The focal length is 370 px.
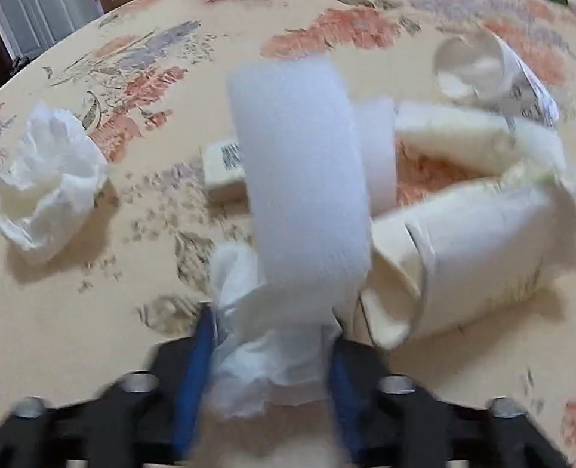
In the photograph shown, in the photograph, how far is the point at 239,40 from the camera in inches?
11.88

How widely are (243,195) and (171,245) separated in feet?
0.133

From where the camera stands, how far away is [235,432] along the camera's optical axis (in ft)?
0.362

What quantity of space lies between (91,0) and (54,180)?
334.8 centimetres

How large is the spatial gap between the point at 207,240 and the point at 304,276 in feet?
0.287

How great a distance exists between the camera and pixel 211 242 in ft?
0.530

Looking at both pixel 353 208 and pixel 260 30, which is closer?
pixel 353 208

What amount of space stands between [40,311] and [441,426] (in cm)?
17.0

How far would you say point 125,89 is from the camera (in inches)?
10.62

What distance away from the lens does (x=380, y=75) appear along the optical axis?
24.1 centimetres

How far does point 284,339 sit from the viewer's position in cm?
9.8

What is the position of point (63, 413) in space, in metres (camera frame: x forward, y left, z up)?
(0.067, 0.052, -0.043)

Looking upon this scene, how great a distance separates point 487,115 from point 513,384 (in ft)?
0.418

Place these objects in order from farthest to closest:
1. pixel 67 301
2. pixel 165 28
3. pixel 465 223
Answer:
pixel 165 28 > pixel 67 301 > pixel 465 223

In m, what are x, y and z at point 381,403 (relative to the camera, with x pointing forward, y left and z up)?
(0.077, -0.022, -0.039)

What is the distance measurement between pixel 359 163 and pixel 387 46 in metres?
0.245

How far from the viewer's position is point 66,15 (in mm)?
2180

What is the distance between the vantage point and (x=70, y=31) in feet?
7.562

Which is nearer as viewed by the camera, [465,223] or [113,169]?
[465,223]

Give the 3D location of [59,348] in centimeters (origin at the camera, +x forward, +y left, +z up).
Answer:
(13.2, 9.8, -5.1)

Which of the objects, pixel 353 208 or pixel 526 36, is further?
pixel 526 36

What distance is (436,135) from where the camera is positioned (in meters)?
0.163

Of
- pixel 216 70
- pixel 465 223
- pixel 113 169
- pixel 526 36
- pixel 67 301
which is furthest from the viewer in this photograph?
pixel 526 36
